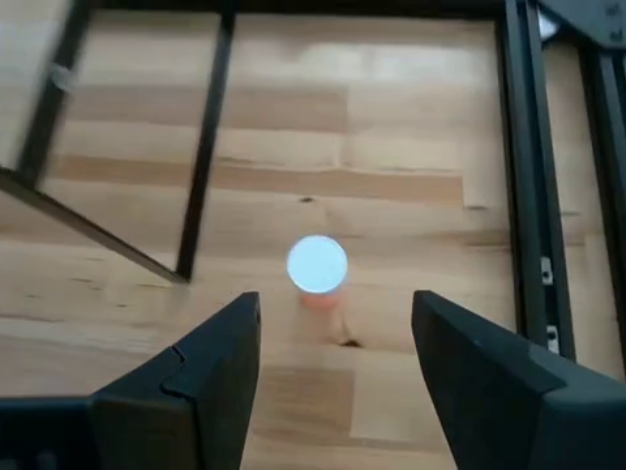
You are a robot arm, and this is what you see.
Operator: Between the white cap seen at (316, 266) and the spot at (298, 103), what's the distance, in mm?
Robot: 145 mm
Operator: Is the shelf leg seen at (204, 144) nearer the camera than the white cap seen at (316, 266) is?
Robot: No
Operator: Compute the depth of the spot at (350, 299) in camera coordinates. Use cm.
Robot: 24.3 cm
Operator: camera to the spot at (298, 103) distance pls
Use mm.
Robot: 287 mm
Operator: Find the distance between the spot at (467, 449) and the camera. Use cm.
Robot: 8.0 cm
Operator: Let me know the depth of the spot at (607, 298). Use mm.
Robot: 240 mm
